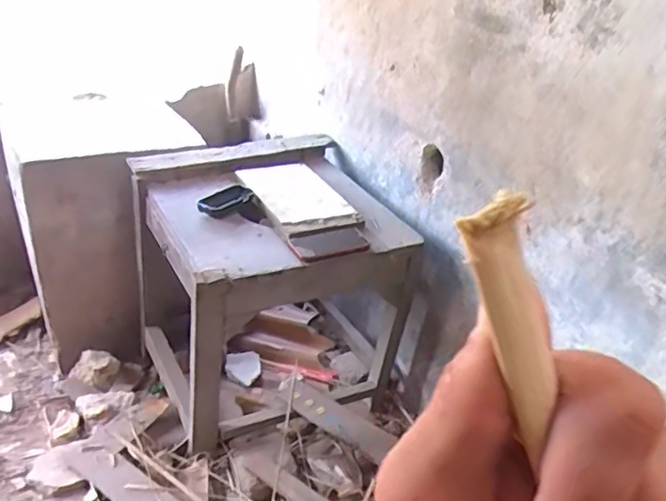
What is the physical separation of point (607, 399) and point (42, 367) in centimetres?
136.2

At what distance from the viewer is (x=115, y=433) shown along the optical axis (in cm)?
108.3

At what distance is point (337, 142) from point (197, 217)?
40.2cm

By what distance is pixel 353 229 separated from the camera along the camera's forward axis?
1031 millimetres

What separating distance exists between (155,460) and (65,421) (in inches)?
8.38

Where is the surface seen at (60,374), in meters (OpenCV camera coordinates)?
(-0.596, 0.271, 1.268)

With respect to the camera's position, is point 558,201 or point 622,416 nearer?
point 622,416

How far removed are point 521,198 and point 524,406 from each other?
0.160 ft

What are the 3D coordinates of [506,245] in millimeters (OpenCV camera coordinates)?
(35, -1, 118)

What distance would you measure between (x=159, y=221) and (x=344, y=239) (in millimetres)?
356

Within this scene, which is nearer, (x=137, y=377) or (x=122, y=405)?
(x=122, y=405)

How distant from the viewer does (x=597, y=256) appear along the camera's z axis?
32.53 inches

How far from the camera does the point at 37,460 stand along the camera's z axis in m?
1.06

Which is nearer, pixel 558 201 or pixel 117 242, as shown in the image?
pixel 558 201

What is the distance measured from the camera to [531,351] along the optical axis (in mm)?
129

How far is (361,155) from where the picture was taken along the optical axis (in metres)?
1.28

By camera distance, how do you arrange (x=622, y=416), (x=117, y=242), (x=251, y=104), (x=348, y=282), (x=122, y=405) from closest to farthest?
(x=622, y=416)
(x=348, y=282)
(x=122, y=405)
(x=117, y=242)
(x=251, y=104)

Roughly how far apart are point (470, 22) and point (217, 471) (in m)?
0.91

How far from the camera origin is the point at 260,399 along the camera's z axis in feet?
4.09

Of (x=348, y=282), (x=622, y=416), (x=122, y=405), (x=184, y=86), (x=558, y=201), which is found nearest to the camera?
(x=622, y=416)

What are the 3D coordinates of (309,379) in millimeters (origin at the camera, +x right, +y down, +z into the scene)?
(-52, 292, 1316)

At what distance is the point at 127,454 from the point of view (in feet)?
3.48

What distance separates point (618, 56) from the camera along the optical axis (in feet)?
2.41
